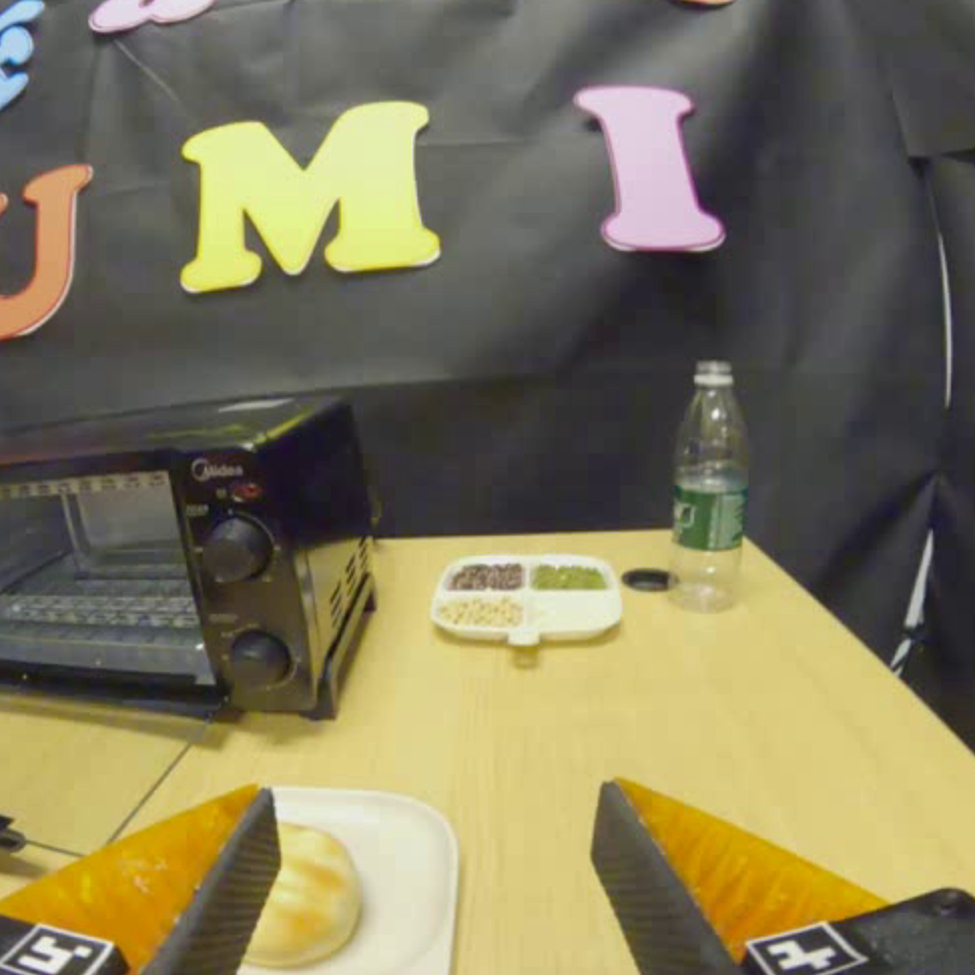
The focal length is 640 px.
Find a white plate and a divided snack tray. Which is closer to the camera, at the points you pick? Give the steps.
White plate: pixel (398, 923), depth ≈ 24.1 cm
Divided snack tray: pixel (526, 600), depth ≈ 53.8 cm
Depths: 24.1 < 53.8
Closer to the camera: white plate
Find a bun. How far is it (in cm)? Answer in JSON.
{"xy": [307, 897], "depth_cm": 22.7}
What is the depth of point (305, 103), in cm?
67.0
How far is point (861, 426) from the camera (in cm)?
71.7
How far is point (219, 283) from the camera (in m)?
0.766
